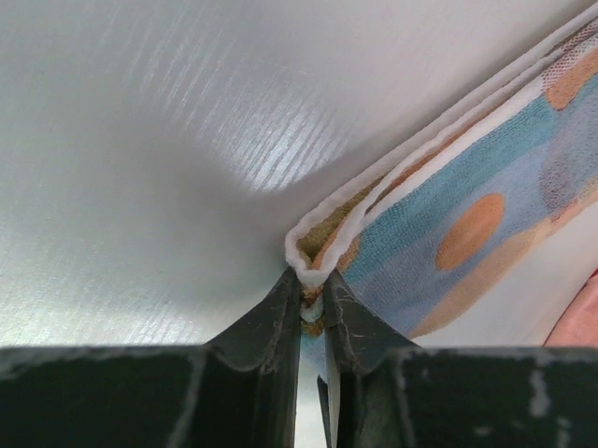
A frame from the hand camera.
the surface at (x=340, y=161) compared to the surface at (x=271, y=91), nearer	The surface at (x=271, y=91)
greater camera distance (the surface at (x=359, y=277), the surface at (x=493, y=237))	The surface at (x=493, y=237)
farther from viewpoint the surface at (x=588, y=169) vs the surface at (x=413, y=236)	The surface at (x=588, y=169)
camera range to the surface at (x=18, y=69)	2.9 inches
